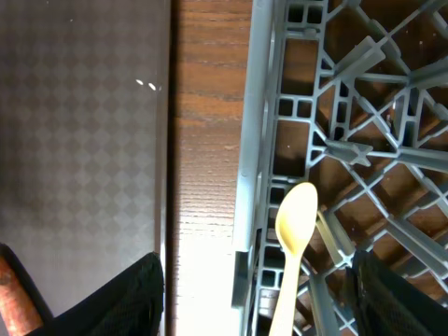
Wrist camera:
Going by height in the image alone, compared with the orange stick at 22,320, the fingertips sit higher.
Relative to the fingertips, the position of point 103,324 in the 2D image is lower.
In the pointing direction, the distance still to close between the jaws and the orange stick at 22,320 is 106 mm.
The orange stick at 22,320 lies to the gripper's left.
